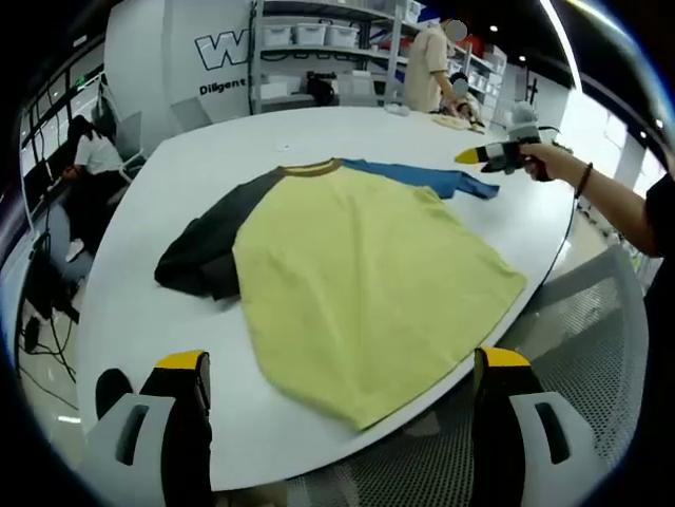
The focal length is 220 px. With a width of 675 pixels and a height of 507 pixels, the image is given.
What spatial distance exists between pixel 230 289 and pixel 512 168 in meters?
0.49

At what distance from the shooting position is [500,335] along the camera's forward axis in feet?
0.66

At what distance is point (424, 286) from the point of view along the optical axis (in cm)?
24.1

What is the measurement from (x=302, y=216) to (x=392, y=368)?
22.9 cm

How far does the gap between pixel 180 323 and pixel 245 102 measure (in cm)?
267.2

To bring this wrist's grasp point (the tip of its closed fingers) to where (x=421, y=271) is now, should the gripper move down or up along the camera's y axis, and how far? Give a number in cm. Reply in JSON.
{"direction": "up", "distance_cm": 2.8}

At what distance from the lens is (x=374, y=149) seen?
54.4 cm

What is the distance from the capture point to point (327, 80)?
182.4 centimetres

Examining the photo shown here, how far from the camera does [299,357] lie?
177 mm

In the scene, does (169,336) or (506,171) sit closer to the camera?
(169,336)

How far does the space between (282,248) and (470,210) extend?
347 millimetres

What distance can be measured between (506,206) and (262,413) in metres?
0.58

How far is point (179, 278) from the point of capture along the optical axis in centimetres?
21.4

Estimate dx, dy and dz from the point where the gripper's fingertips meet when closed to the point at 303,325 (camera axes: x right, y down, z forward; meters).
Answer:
(-0.034, 0.017, 0.074)

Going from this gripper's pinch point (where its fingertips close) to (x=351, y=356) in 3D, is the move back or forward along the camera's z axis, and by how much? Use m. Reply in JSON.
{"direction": "forward", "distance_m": 0.057}

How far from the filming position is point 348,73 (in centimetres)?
225.7

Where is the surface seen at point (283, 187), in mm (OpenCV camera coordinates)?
(-102, -112, 362)

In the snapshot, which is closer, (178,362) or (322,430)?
(178,362)

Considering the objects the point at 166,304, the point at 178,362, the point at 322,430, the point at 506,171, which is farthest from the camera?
the point at 506,171

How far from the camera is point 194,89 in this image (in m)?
1.50

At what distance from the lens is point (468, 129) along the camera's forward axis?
3.643 feet

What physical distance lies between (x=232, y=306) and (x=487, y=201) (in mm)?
513

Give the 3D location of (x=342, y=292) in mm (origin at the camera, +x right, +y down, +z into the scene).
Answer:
(-1, 40, 230)

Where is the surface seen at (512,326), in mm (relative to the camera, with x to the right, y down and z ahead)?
(214, 93, 211)

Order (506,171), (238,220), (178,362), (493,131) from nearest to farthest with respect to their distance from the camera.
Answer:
(178,362) → (238,220) → (506,171) → (493,131)

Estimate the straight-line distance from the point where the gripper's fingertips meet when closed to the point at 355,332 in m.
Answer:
0.08
